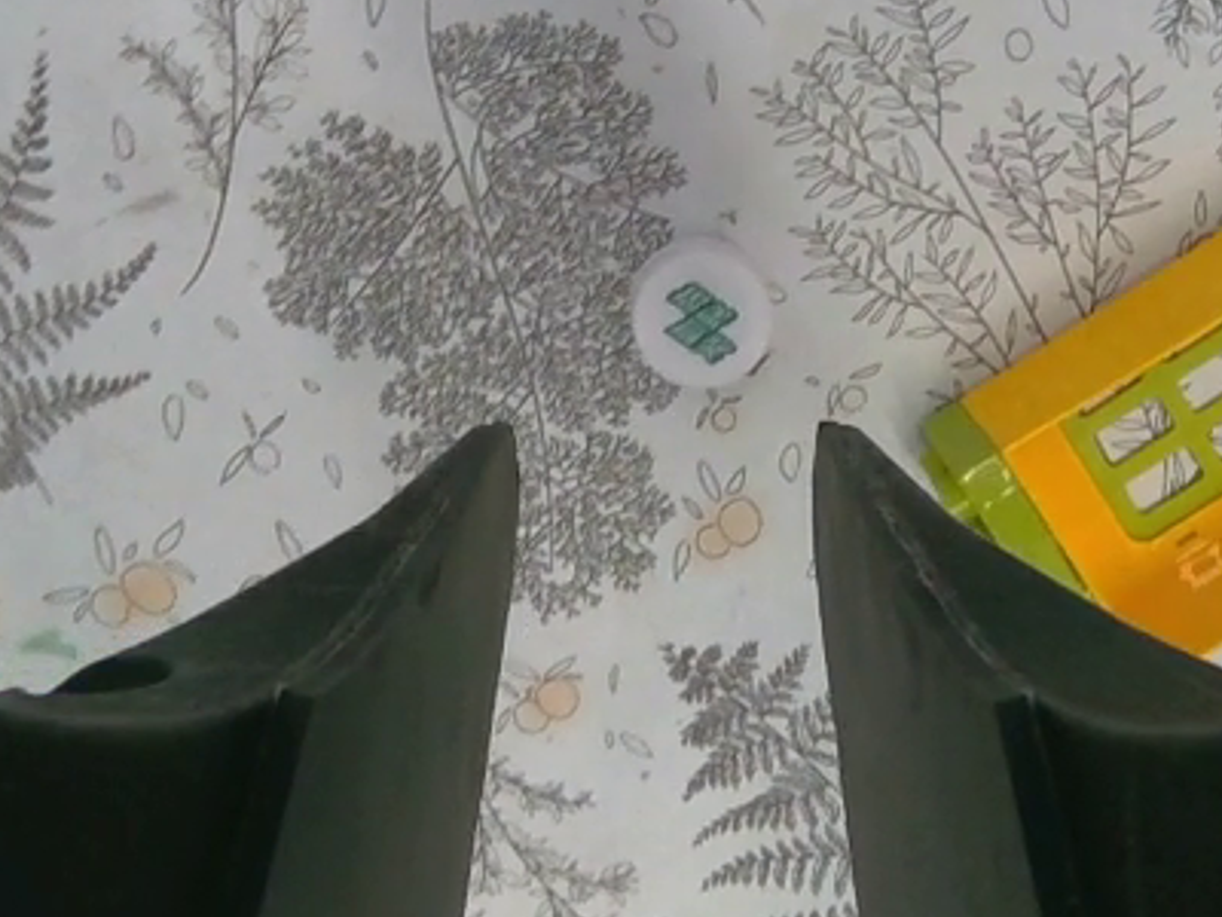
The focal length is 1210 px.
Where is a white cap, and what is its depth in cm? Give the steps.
Position in the image: (698, 294)
Edge pixels: (702, 239), (702, 386)
Size in pixels = 386 - 239 = 147 px
True size ≈ 3.0 cm
Depth = focal length × true size / size in pixels = 1210 × 3.0 / 147 = 24.7 cm
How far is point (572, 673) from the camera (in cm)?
27.5
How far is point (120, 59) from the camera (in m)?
0.241
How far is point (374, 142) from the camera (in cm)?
24.6
